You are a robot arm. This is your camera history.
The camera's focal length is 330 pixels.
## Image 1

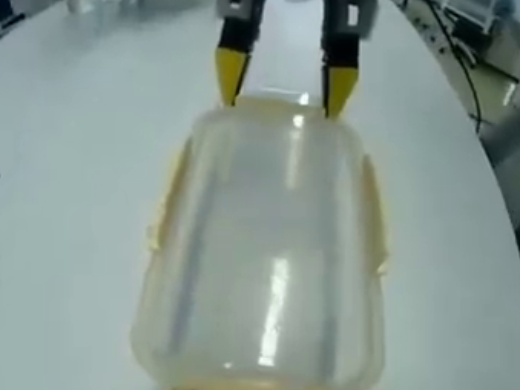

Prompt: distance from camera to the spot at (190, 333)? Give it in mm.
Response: ~167 millimeters

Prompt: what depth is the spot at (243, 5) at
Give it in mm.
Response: ~181 millimeters

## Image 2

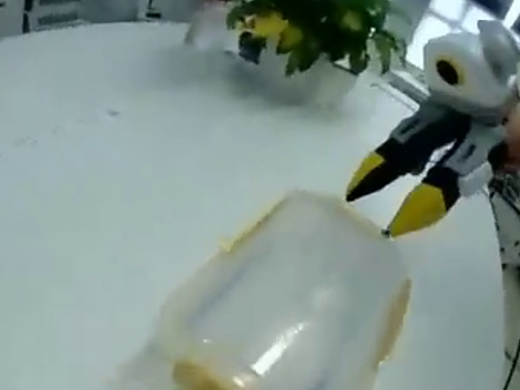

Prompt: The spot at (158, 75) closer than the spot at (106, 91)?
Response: No

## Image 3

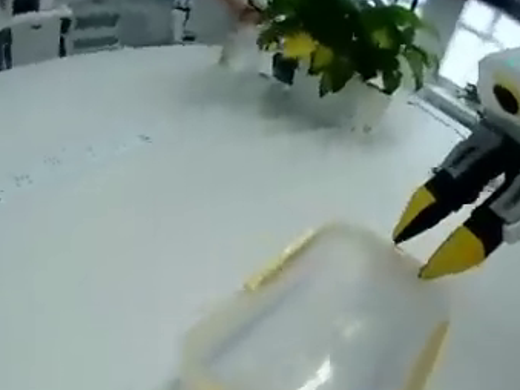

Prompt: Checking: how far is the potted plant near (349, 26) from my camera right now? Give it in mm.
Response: ~501 millimeters

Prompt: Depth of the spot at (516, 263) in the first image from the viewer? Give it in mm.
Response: ~247 millimeters

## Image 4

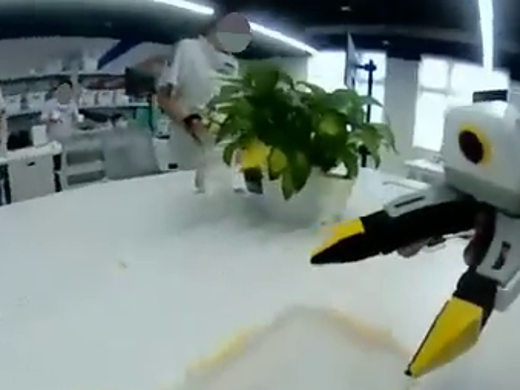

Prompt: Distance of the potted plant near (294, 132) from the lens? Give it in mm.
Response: ~600 millimeters

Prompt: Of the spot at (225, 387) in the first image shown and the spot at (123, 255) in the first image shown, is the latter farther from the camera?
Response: Yes

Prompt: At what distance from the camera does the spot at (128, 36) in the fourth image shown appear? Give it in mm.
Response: ~4920 millimeters

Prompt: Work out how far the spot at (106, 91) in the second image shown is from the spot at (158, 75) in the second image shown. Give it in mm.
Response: ~127 millimeters

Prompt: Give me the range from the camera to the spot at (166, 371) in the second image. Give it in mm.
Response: ~173 millimeters

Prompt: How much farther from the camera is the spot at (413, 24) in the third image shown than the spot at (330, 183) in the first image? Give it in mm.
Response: 243 millimeters

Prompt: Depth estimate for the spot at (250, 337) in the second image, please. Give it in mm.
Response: ~211 millimeters

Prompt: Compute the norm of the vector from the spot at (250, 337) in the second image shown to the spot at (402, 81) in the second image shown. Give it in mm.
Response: ~3733 millimeters

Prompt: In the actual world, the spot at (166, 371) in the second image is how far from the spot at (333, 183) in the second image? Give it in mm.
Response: ~328 millimeters

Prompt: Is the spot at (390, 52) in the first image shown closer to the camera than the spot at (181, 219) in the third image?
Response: No

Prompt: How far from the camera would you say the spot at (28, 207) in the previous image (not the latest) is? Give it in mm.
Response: ~261 millimeters

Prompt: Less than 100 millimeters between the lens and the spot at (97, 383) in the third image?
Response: No

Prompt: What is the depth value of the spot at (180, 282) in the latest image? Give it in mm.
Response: ~393 millimeters

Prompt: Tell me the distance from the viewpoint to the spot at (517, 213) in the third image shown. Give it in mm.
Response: ~160 millimeters

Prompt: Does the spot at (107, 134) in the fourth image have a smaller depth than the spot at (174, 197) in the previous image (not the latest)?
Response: No

